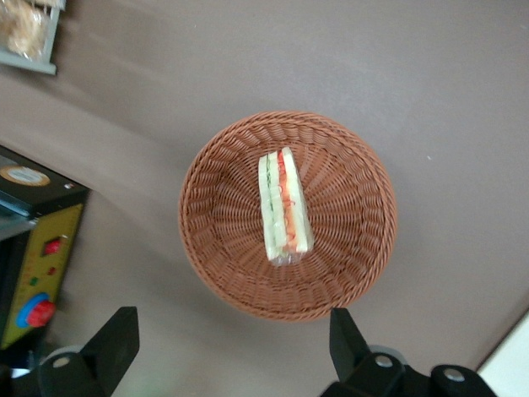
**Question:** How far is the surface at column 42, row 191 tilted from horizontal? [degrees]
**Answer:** 89

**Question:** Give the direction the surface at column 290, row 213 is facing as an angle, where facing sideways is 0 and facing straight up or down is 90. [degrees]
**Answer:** 49

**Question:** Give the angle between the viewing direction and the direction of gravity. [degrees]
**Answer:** 14

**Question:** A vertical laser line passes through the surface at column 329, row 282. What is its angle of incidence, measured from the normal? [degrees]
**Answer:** 56

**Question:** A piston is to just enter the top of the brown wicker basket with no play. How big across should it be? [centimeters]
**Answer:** 27.3

